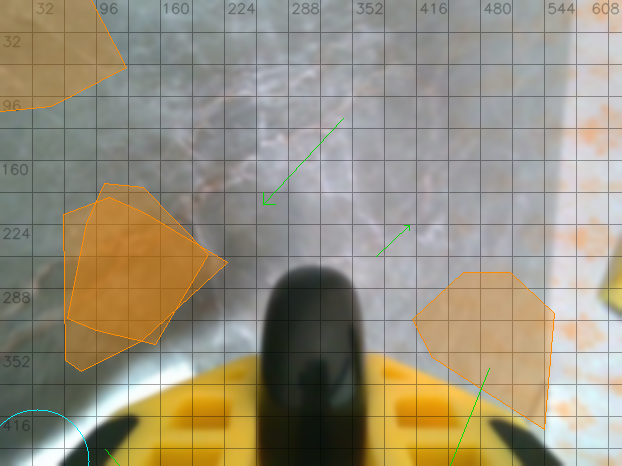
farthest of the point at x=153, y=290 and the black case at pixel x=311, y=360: the point at x=153, y=290
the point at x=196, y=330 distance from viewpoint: 10.8 cm
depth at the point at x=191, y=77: 9.8 cm
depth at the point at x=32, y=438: 8.1 cm
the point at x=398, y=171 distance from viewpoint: 17.9 cm
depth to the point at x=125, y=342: 9.3 cm
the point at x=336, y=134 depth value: 14.3 cm
